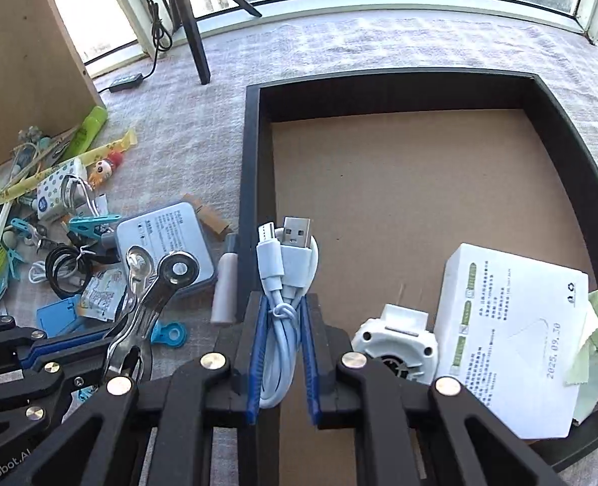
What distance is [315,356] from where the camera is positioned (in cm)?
8.2

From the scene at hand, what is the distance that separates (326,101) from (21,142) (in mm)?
464

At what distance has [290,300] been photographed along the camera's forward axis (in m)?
0.109

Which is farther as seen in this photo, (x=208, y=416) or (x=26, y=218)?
(x=26, y=218)

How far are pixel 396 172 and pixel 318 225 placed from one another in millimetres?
79

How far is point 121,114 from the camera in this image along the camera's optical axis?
0.340 metres

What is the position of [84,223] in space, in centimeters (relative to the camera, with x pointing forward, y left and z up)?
(22.8, 19.0, 1.4)

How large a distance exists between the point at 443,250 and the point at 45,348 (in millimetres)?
248

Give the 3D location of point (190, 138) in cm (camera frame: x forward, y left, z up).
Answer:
(29.6, 11.3, 10.8)

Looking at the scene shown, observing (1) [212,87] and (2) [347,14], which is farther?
(2) [347,14]

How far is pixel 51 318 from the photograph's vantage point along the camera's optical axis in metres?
0.224

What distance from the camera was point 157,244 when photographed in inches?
8.03

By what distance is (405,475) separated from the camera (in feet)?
0.144

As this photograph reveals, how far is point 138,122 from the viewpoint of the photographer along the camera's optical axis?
12.71 inches

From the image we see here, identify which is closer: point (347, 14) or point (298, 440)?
point (298, 440)

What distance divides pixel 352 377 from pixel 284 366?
3.5cm

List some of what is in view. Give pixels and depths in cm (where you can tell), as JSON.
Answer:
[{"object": "bundled white USB cable", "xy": [285, 282]}, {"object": "white box", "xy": [513, 332], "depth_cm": 14.8}]

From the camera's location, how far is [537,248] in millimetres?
199
